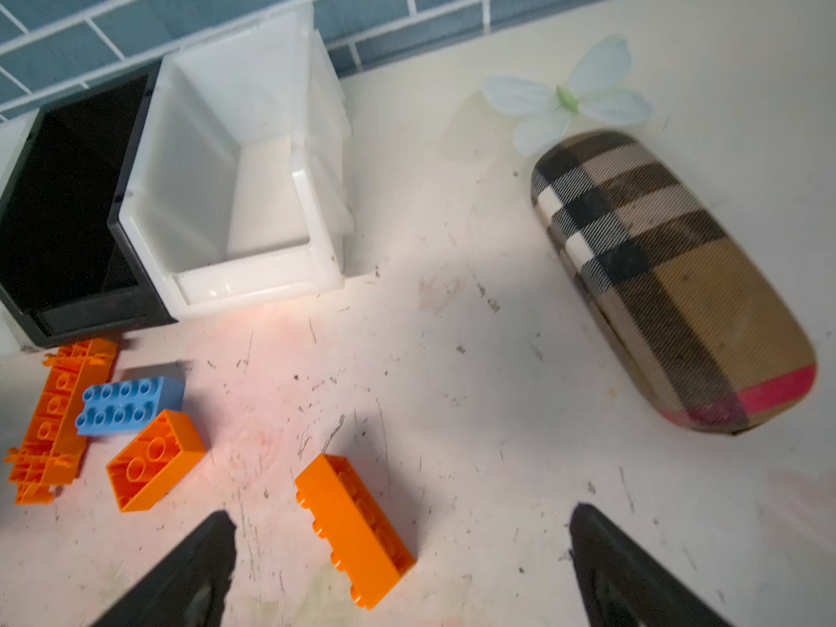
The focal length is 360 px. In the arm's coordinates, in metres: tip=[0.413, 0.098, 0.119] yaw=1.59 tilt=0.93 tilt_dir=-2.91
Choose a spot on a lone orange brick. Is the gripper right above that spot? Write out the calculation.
Lone orange brick: pixel (356, 529)
Spot straight below the gripper: (453, 511)
Error right in the picture ≈ -0.041 m
Error up in the picture ≈ -0.007 m
Picture right, in the arm's axes = (cos(yaw), sin(yaw)) = (cos(1.59), sin(1.59)) = (-0.019, 1.000)
Picture up, in the arm's axes = (-sin(yaw), cos(yaw)) = (-1.000, -0.019)
Move = error right × picture right + error up × picture up = -0.041 × (-0.019, 1.000) + (-0.007) × (-1.000, -0.019) = (0.008, -0.041) m
Target = tip + move = (0.413, 0.098) + (0.008, -0.041) = (0.421, 0.057) m
Length of the move = √(0.008² + (-0.041)²) = 0.042 m
Lined up (within 0.02 m)? 0.042 ≥ 0.02, so no
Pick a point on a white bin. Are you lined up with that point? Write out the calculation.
White bin: pixel (236, 206)
Spot straight below the gripper: (453, 511)
Error right in the picture ≈ -0.169 m
Error up in the picture ≈ 0.214 m
Picture right, in the arm's axes = (cos(yaw), sin(yaw)) = (cos(1.59), sin(1.59)) = (-0.019, 1.000)
Picture up, in the arm's axes = (-sin(yaw), cos(yaw)) = (-1.000, -0.019)
Move = error right × picture right + error up × picture up = -0.169 × (-0.019, 1.000) + 0.214 × (-1.000, -0.019) = (-0.211, -0.173) m
Target = tip + move = (0.413, 0.098) + (-0.211, -0.173) = (0.202, -0.075) m
Length of the move = √((-0.211)² + (-0.173)²) = 0.273 m
Lined up (within 0.02 m)? 0.273 ≥ 0.02, so no
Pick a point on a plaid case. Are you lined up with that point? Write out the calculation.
Plaid case: pixel (673, 276)
Spot straight below the gripper: (453, 511)
Error right in the picture ≈ 0.113 m
Error up in the picture ≈ 0.093 m
Picture right, in the arm's axes = (cos(yaw), sin(yaw)) = (cos(1.59), sin(1.59)) = (-0.019, 1.000)
Picture up, in the arm's axes = (-sin(yaw), cos(yaw)) = (-1.000, -0.019)
Move = error right × picture right + error up × picture up = 0.113 × (-0.019, 1.000) + 0.093 × (-1.000, -0.019) = (-0.095, 0.111) m
Target = tip + move = (0.413, 0.098) + (-0.095, 0.111) = (0.318, 0.209) m
Length of the move = √((-0.095)² + 0.111²) = 0.146 m
Lined up (within 0.02 m)? 0.146 ≥ 0.02, so no
